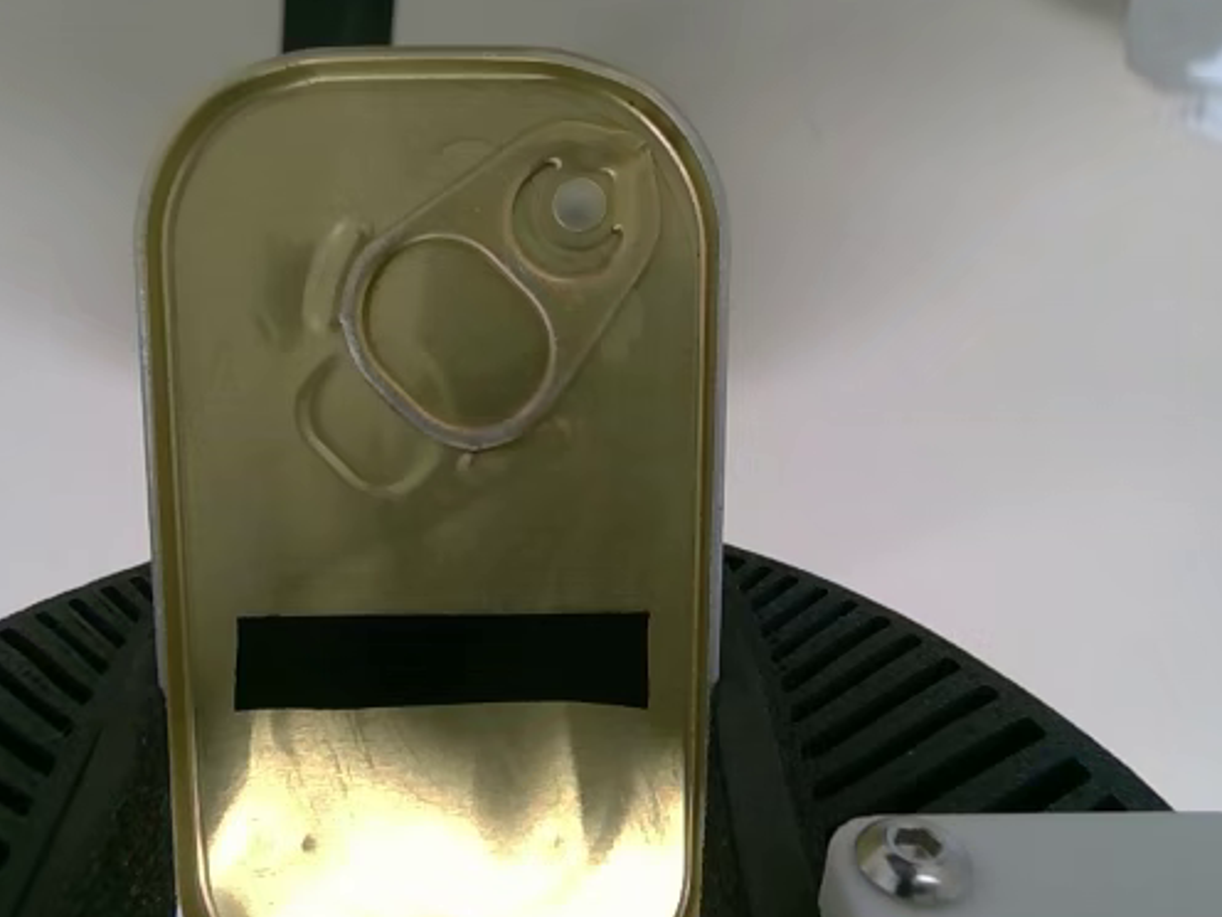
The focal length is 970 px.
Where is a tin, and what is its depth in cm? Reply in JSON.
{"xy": [432, 269], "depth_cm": 8.8}
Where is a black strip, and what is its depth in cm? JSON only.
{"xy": [503, 656], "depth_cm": 9.2}
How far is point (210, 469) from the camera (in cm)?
9.1
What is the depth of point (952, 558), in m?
0.19
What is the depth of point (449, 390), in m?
0.09
